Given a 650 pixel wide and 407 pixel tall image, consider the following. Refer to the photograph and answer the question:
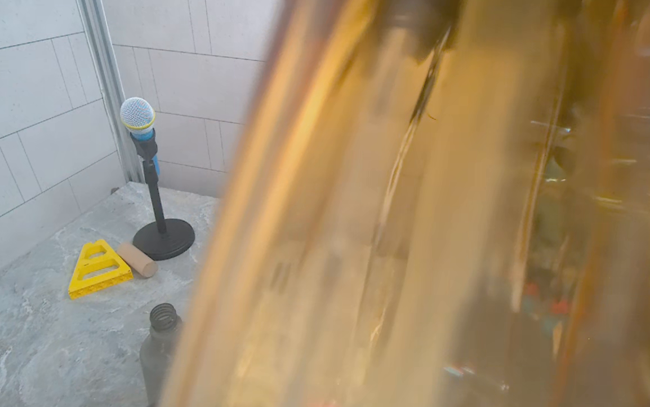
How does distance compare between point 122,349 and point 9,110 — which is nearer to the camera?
point 122,349

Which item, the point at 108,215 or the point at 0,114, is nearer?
the point at 0,114

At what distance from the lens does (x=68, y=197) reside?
80.7cm

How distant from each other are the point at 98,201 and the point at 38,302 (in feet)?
1.005

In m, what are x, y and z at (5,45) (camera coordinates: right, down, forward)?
(-0.526, -0.246, 0.651)

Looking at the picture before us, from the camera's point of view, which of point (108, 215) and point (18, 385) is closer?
point (18, 385)

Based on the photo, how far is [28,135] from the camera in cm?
71.1

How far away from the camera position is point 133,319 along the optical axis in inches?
23.66

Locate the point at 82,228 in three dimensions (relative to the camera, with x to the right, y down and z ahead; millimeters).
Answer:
(-481, 45, 783)

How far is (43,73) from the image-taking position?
0.717 m

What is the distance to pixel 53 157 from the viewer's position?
76.4cm

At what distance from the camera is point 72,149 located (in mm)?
799

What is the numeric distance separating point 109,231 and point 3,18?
0.374m

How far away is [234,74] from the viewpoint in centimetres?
77.5

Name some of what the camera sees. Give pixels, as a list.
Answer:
- amber bottle (462,253)

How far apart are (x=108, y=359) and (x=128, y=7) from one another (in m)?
0.621

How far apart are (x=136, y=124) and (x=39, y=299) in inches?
11.85

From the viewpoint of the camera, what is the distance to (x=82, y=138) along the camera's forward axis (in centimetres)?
81.4
